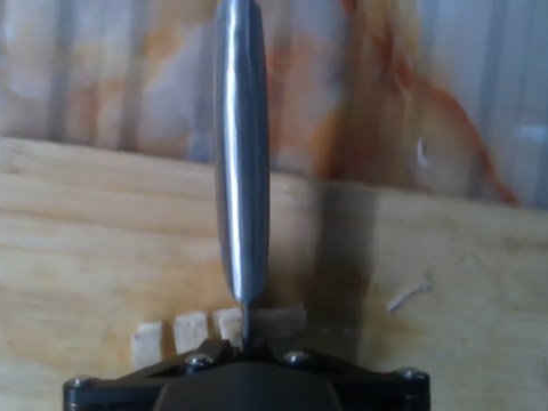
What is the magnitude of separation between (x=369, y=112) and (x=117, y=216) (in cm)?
15.2

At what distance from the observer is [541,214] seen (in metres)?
0.290

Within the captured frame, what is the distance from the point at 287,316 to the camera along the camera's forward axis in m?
0.282

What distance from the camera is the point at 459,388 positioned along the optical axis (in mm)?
293

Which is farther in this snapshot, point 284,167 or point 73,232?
point 284,167

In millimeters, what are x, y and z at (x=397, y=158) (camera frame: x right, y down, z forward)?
(71, -27, 298)

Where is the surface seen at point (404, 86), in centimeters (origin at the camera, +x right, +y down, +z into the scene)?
(7.4, -6.8, 29.5)

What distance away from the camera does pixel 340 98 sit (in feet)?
0.962

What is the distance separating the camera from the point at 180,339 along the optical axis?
267 millimetres

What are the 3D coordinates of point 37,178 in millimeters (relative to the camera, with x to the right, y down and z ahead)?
(-125, -14, 269)

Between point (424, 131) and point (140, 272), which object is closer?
point (140, 272)

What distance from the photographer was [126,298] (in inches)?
10.91

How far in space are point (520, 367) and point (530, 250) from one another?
6.5 cm

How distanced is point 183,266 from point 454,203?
0.498ft

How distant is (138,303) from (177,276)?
0.025 meters

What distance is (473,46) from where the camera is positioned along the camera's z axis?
296 millimetres

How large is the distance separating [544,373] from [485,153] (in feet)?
0.418

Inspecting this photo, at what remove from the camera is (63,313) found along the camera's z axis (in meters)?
0.276

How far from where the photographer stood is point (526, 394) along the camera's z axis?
296mm

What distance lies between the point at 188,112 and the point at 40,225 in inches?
3.95
